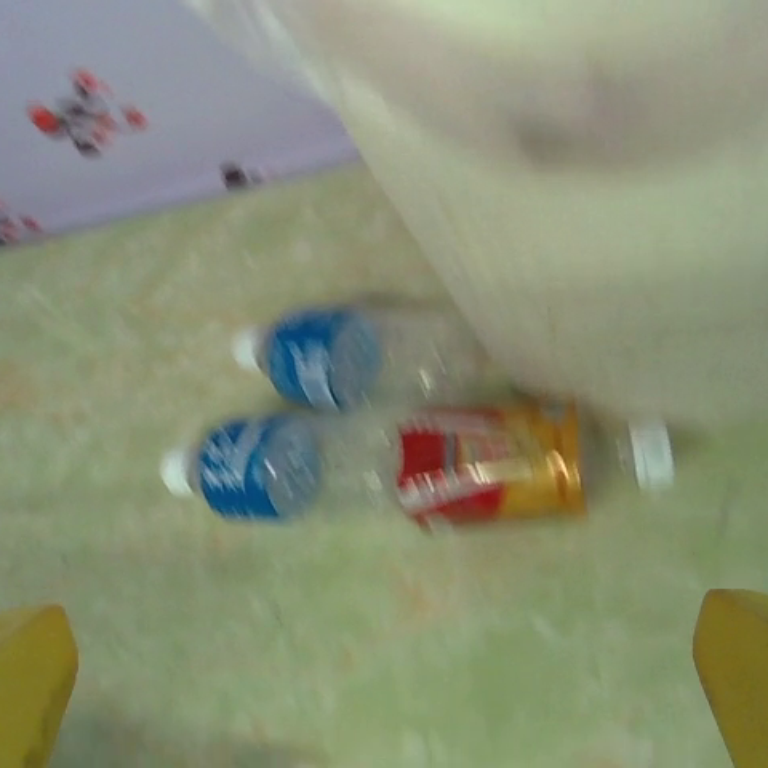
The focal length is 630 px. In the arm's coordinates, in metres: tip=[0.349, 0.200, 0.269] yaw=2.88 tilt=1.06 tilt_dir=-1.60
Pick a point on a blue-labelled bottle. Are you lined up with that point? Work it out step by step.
Blue-labelled bottle: pixel (351, 356)
Where the gripper would land, going straight down: (594, 734)
Offset right in the image ≈ -0.091 m
Offset up in the image ≈ 0.195 m
Image right, in the arm's axes = (cos(yaw), sin(yaw)) = (cos(2.88), sin(2.88)) = (-0.966, 0.259)
Image up, in the arm's axes = (-sin(yaw), cos(yaw)) = (-0.259, -0.966)
Move = offset right * image right + offset up * image up = -0.091 * (-0.966, 0.259) + 0.195 * (-0.259, -0.966) = (0.037, -0.212) m
Target = tip + move = (0.349, 0.200) + (0.037, -0.212) = (0.386, -0.012) m
Distance to move = sqrt(0.037^2 + (-0.212)^2) = 0.215 m
Lined up (within 0.02 m)? 0.215 >= 0.02, so no
